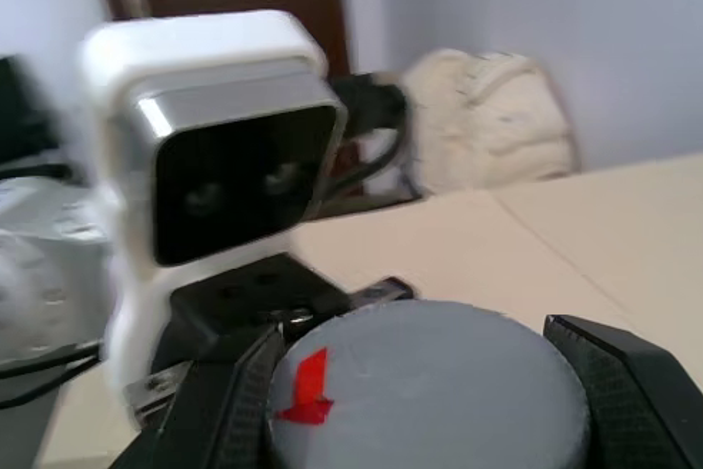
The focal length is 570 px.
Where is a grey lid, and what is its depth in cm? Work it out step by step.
Pixel: (446, 452)
Opposite edges: (271, 424), (586, 440)
Size in pixels = sqrt((586 - 271)^2 + (440 - 424)^2) = 315 px
True size ≈ 4.2 cm
Depth = focal length * true size / size in pixels = 570 * 4.2 / 315 = 7.6 cm
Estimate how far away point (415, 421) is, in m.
0.076
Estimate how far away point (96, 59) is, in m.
0.104
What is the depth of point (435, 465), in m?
0.070
